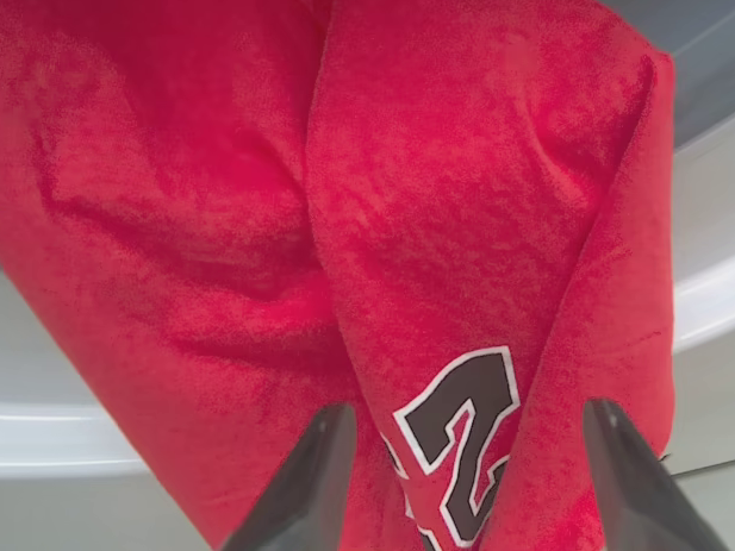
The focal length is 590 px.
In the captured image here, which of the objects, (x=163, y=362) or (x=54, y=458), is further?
(x=54, y=458)

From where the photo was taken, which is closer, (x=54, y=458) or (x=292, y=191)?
(x=292, y=191)

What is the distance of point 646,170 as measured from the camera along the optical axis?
0.406ft

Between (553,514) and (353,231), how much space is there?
0.106 meters

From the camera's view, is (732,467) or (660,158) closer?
(660,158)

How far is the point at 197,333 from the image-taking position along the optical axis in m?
0.144

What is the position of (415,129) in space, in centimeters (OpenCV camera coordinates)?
(1.0, -3.1, 12.8)

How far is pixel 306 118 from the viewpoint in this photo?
13.7 centimetres

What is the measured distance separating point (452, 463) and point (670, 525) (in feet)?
0.361

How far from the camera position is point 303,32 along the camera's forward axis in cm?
14.2

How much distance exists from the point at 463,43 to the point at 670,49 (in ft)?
0.147

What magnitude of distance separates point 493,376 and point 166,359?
0.276 feet

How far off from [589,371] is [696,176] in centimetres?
6.1

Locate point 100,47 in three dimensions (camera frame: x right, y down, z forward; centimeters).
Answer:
(-5.4, -4.7, 13.1)

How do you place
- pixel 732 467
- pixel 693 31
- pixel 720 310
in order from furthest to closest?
pixel 732 467
pixel 720 310
pixel 693 31

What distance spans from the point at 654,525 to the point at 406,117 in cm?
9.5

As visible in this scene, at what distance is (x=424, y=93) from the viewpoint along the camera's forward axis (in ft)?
0.425

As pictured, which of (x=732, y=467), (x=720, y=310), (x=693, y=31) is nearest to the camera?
(x=693, y=31)

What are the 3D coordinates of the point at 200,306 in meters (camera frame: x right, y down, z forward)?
(-0.038, 0.008, 0.142)

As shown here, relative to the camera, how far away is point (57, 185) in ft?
0.408

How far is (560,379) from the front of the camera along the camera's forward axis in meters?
0.150

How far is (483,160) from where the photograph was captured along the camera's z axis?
126 millimetres

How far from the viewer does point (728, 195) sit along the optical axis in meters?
0.155
